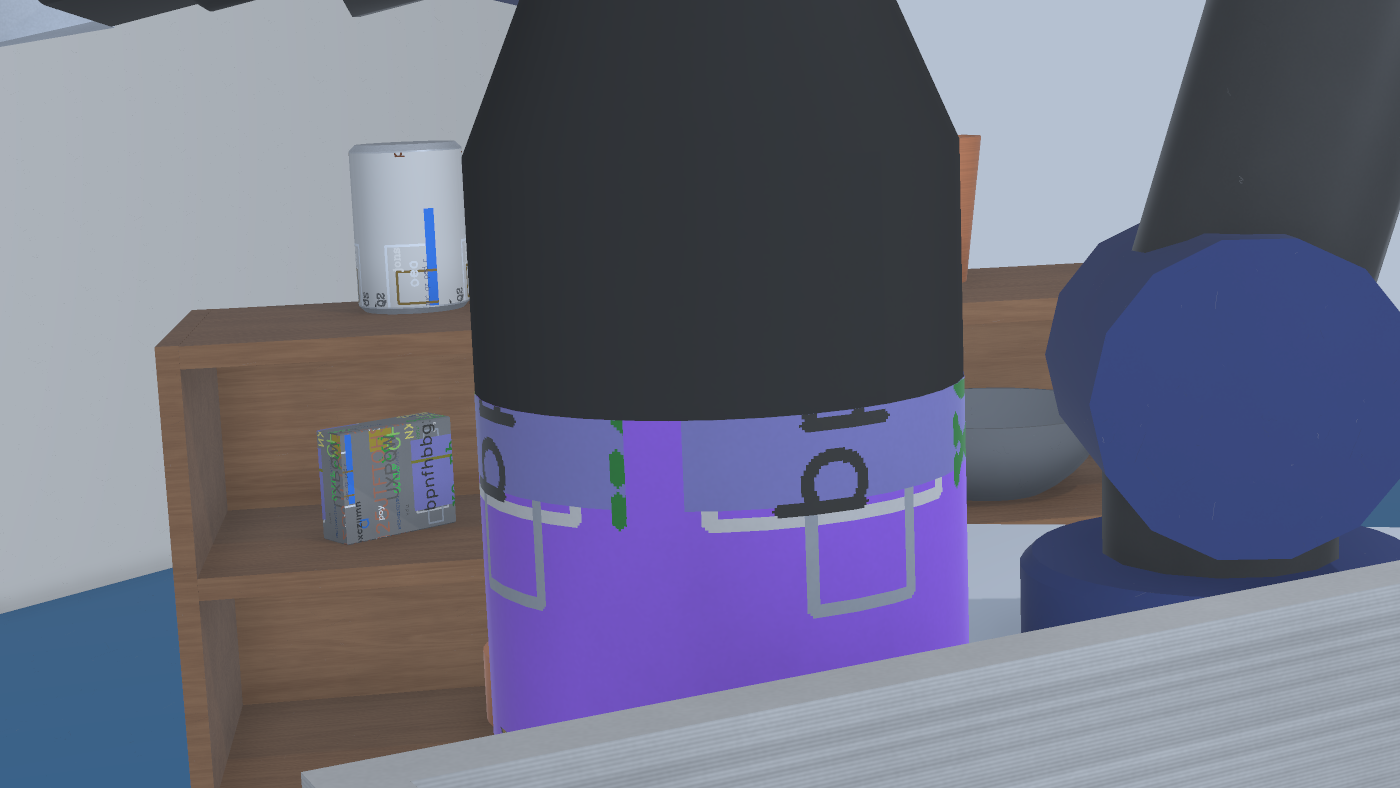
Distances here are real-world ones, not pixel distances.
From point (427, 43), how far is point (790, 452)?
3.996 meters

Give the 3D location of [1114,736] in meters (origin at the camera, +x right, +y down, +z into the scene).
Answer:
(0.056, 0.046, 0.269)

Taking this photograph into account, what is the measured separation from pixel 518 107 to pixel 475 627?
1.179 m

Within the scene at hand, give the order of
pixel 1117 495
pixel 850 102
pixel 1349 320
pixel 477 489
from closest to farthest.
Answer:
pixel 850 102
pixel 1349 320
pixel 1117 495
pixel 477 489

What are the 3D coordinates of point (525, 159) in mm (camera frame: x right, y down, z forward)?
(-24, -33, 279)

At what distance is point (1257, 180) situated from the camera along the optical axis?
0.607m

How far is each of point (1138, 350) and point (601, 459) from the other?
0.352 meters

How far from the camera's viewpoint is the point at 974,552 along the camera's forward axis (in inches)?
32.09

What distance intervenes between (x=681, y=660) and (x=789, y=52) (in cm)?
8.6

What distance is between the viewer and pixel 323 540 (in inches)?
50.95

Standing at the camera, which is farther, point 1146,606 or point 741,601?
point 1146,606

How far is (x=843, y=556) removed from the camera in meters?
0.281

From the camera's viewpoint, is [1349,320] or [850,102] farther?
[1349,320]

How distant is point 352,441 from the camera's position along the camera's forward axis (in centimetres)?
127.2

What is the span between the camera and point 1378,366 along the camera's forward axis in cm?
59.6

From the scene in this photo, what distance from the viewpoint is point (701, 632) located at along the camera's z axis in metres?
0.279

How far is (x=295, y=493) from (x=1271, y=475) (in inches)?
36.35

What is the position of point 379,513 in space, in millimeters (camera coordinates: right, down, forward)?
(-207, 77, 1290)

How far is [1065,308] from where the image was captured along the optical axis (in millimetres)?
684

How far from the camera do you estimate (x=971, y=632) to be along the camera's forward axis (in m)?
0.701

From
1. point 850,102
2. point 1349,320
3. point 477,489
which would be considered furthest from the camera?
point 477,489

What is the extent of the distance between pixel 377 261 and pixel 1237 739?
3.501 ft
